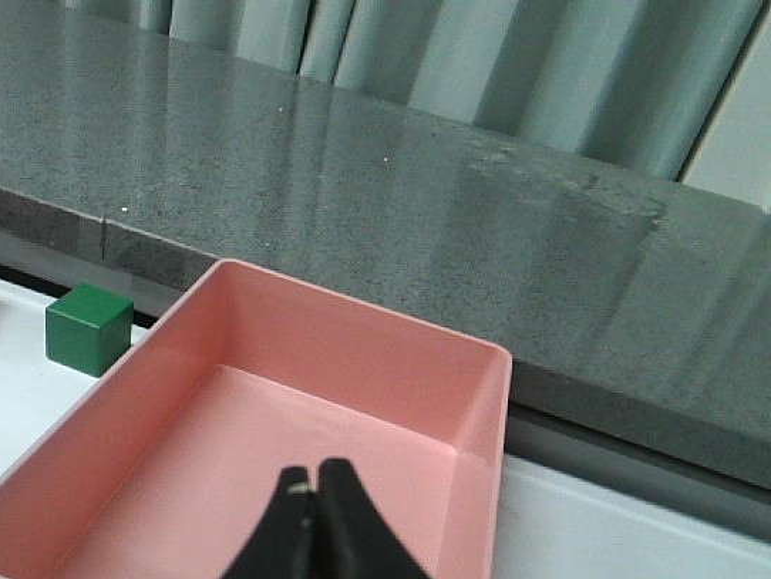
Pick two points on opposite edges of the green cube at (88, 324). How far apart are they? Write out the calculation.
Real span ≈ 6.7 cm
Edges: (73, 367), (101, 289)
Span in the image = √((101 − 73)² + (367 − 289)²) = 83 px
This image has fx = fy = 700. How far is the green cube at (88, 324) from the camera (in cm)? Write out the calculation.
Distance = focal length × real span / span in the image = 700 × 6.7 / 83 = 56.5 cm
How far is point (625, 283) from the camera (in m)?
0.708
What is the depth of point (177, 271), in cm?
58.9
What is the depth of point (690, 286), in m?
0.738
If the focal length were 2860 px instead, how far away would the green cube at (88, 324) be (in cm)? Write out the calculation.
Distance = focal length × real span / span in the image = 2860 × 6.7 / 83 = 230.9 cm
